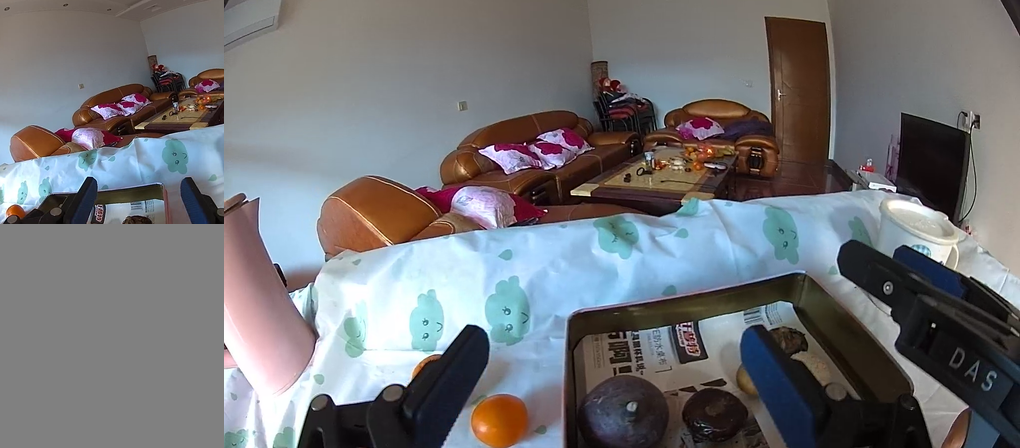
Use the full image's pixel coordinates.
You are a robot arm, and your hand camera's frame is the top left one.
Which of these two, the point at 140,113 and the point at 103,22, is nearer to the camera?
the point at 140,113

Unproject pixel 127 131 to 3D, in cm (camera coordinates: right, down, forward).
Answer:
(22.5, 27.8, 229.6)

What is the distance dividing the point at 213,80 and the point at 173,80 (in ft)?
3.343

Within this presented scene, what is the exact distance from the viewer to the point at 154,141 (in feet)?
0.937

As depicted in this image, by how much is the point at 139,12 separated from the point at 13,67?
3.406m

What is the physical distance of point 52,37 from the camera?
2.679 m

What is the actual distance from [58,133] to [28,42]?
6.052 ft

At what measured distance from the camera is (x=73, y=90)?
292.7cm

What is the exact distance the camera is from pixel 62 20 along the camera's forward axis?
9.240ft

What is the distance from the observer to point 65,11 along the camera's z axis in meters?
2.842

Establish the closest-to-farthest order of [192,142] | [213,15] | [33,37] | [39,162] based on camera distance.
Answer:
[192,142] → [39,162] → [33,37] → [213,15]

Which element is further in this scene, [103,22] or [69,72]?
[103,22]

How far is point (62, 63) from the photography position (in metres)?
2.802

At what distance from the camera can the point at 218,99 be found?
1.869 meters

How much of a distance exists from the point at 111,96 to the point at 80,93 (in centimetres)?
60.9

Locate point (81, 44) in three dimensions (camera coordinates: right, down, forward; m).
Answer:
(-0.663, -1.405, 3.112)

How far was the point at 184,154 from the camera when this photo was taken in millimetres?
245
